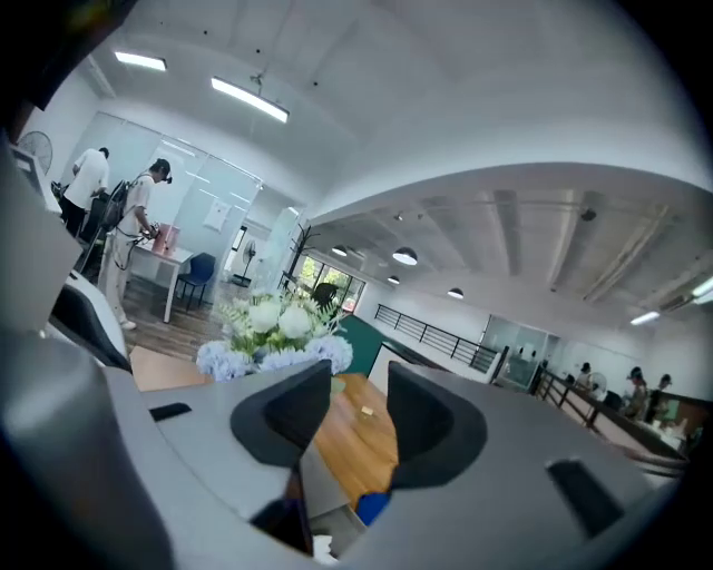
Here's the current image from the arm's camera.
**From the camera, how far is the surface at (399,293)? [feet] A rough figure will do.**
22

**From the camera, how far is the surface at (262,166)? [feet] A rough figure will do.**
8

**From the camera, how far is the surface at (477,324)? [feet] A rough figure will do.**
15

**From the camera, how far is the surface at (262,163)? [feet] A rough figure will do.**
8

**Which is nearer in depth, the surface at (413,383) or the surface at (291,334)?**
surface at (413,383)

**How much is the distance from the surface at (262,166) to the surface at (291,334)? [feet] A rough figure will do.**
12

